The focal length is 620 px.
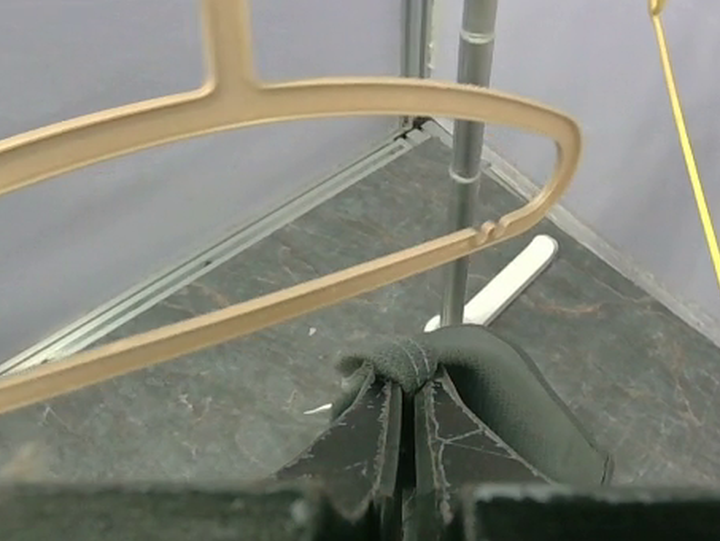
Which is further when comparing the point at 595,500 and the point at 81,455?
the point at 81,455

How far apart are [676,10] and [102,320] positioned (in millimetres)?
662

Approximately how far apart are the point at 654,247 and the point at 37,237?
26.23 inches

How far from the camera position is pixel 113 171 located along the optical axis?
68.5 cm

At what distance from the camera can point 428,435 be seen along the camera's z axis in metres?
0.093

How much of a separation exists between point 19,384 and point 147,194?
0.510 m

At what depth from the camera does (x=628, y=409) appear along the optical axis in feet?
2.014

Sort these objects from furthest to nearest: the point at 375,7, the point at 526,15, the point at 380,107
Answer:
the point at 375,7 → the point at 526,15 → the point at 380,107

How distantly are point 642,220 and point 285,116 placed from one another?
54.7cm

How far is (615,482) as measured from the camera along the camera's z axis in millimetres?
568

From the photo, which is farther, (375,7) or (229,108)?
(375,7)

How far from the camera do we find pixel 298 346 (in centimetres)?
68.3

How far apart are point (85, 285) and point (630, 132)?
2.068ft

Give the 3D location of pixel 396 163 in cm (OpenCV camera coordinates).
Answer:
(5.1, -14.6, 85.7)

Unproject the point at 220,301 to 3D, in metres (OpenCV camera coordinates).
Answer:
(-0.158, 0.036, 0.726)

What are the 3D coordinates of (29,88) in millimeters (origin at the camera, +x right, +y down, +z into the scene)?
(-291, -160, 582)

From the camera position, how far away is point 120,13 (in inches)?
23.36

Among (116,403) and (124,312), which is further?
(124,312)

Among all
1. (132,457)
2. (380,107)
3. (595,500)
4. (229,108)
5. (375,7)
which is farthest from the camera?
(375,7)

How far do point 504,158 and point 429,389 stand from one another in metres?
0.755

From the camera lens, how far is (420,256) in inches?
12.80

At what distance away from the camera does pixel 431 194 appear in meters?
0.815

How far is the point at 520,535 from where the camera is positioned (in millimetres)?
31
